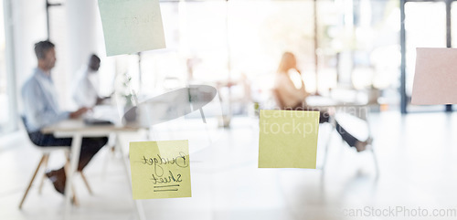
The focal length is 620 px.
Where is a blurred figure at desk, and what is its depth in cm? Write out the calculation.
Position in the image: (51, 112)
Endpoints: (35, 45), (62, 193)
Size in the image = √((62 - 35)² + (193 - 45)²) = 150 px
Real size ≈ 121.6 cm
Distance from the camera = focal length × real size / size in the image = 620 × 121.6 / 150 = 502.6 cm
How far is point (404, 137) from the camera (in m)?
3.800
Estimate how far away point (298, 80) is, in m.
3.941
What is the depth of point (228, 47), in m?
4.068
